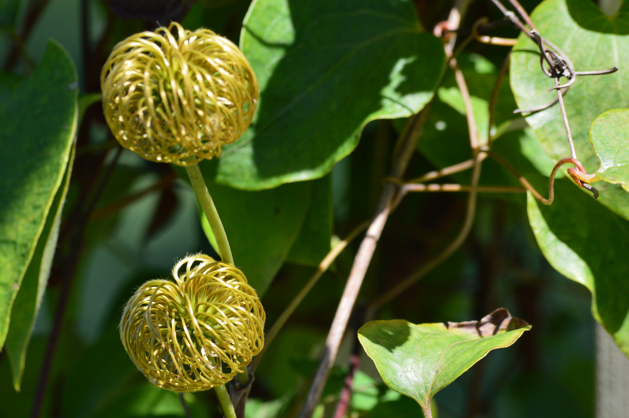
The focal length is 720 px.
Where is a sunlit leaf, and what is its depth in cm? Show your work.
Location: (435, 350)
Opposite edges: (374, 361), (530, 327)
Size in pixels = sqrt((530 - 374)^2 + (361 - 327)^2) = 160 px
Real size: about 4.3 cm
Distance = focal length * real size / size in pixels = 720 * 4.3 / 160 = 19.4 cm
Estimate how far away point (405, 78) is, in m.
0.236
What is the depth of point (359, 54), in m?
0.241
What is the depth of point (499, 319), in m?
0.205
